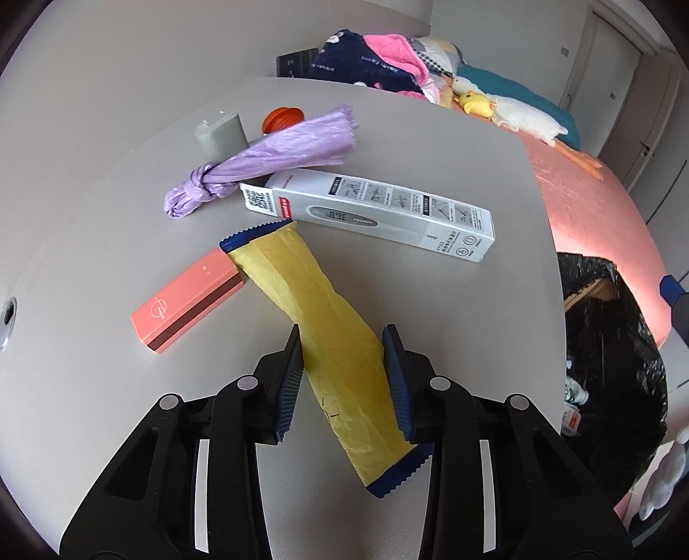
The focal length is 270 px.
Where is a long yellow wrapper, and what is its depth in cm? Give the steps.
Position in the image: (302, 280)
Edge pixels: (304, 366), (370, 327)
Size in the image = sqrt((370 - 304)^2 + (366 - 327)^2) = 77 px
Real size: about 3.2 cm
Depth = focal length * real size / size in the image = 270 * 3.2 / 77 = 11.2 cm
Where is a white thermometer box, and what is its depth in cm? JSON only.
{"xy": [388, 211], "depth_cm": 14.8}
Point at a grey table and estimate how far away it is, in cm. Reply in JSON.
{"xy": [431, 142], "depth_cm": 25.7}
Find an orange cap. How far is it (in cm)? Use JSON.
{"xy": [282, 119], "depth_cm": 19.1}
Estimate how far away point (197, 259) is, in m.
0.149
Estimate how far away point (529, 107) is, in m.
1.042
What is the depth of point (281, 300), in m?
0.111
